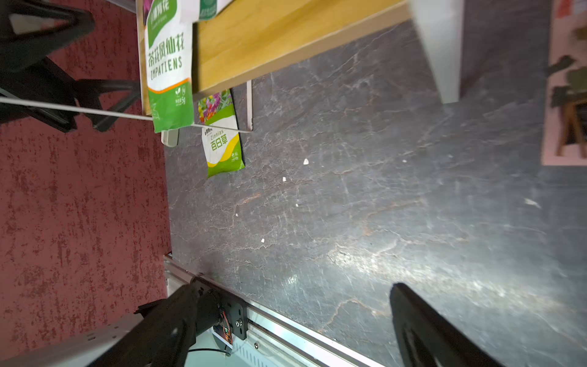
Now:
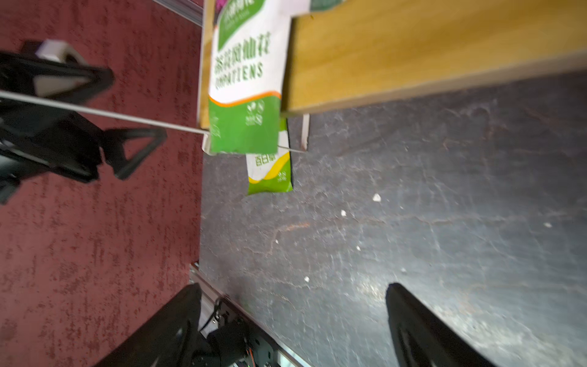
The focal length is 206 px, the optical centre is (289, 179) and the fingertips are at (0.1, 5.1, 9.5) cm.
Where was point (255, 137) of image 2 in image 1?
[182, 115]
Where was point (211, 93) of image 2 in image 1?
[148, 83]
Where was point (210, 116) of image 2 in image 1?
[150, 103]
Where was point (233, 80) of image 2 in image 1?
[162, 71]
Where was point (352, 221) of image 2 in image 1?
[290, 184]
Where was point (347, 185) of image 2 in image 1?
[285, 155]
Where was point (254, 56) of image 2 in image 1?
[174, 51]
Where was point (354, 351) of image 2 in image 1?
[301, 287]
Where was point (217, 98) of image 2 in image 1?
[153, 87]
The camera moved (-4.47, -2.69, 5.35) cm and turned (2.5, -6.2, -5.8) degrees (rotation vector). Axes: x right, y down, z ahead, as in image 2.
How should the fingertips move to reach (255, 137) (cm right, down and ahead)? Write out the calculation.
Same point in image 1: (182, 115)
Lens distortion: small
Without the rotation = (182, 115) rotated by (-2.5, 6.2, 5.8) degrees = (216, 119)
Parallax in x = 216 − 255 = -39 px
Pixels from centre = 216 − 289 = -73 px
Depth = (focal length × move right − pixels from centre × move ahead) ÷ parallax = (206 × (-4.47) − (-73) × 5.35) ÷ (-39) = (-920.82 − (-390.55)) ÷ (-39) = -530.27 ÷ (-39) = 13.6 cm
Right of the camera ≈ -2.3 cm
Down from the camera ≈ -2.6 cm
From the fingertips = (right, down, depth) − fingertips = (-2.3, -2.6, 13.6) − (0.1, 5.1, 9.5) = (-2.4, -7.7, 4.1) cm
If I closed now, would that point be between the fingertips? no
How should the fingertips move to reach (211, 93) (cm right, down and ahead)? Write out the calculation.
Same point in image 1: (148, 83)
Lens distortion: small, but non-square pixels can throw off triangulation
Depth by eye ≈ 17.9 cm
Right of the camera ≈ -6.8 cm
Down from the camera ≈ -7.0 cm
From the fingertips = (right, down, depth) − fingertips = (-6.8, -7.0, 17.9) − (0.1, 5.1, 9.5) = (-6.9, -12.1, 8.4) cm
If I closed now, would that point be between the fingertips? no
